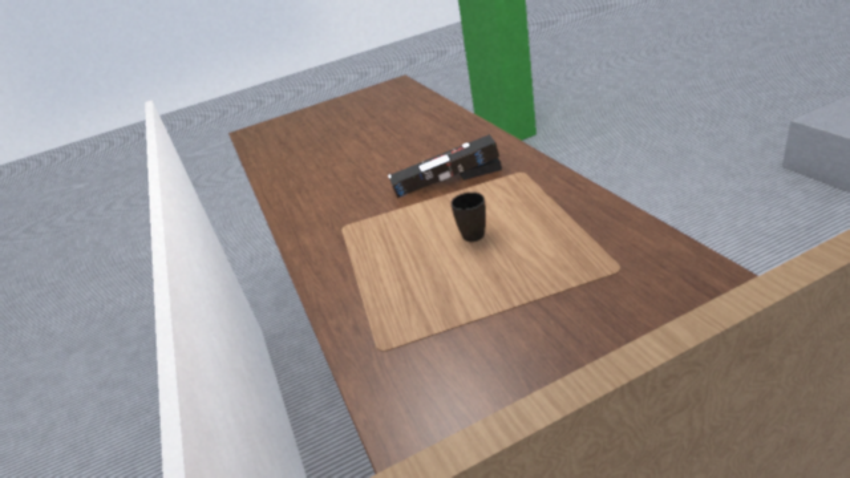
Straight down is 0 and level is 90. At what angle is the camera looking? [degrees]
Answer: 56
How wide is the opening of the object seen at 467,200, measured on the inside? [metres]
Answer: 0.060
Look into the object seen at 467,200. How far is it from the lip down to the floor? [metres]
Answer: 0.074
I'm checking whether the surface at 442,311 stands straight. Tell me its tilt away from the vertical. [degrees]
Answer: 90
